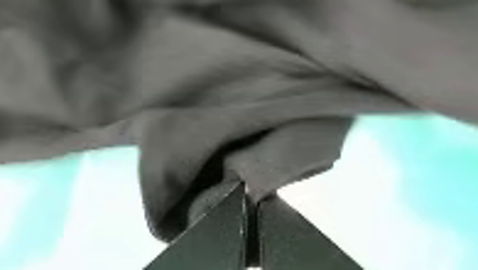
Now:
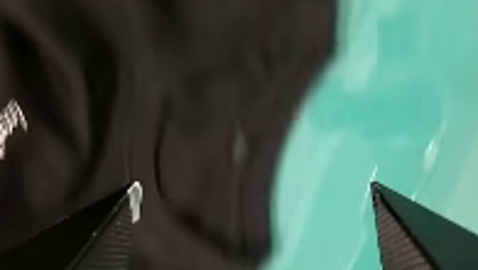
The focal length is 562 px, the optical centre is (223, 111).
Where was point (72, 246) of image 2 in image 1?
on the gripper
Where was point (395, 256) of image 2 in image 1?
on the gripper
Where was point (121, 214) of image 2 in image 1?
on the gripper
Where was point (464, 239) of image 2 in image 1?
on the gripper
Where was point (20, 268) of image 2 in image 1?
on the gripper
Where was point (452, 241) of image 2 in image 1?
on the gripper
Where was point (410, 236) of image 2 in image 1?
on the gripper
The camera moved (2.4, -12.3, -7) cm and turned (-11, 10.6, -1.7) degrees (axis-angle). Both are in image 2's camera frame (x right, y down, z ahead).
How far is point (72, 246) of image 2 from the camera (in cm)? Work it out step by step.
Same point in image 1: it moves with the camera, so can't triangulate
Estimated depth ≈ 12.5 cm
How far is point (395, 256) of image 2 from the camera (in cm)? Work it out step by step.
Same point in image 1: it moves with the camera, so can't triangulate
Estimated depth ≈ 14.8 cm
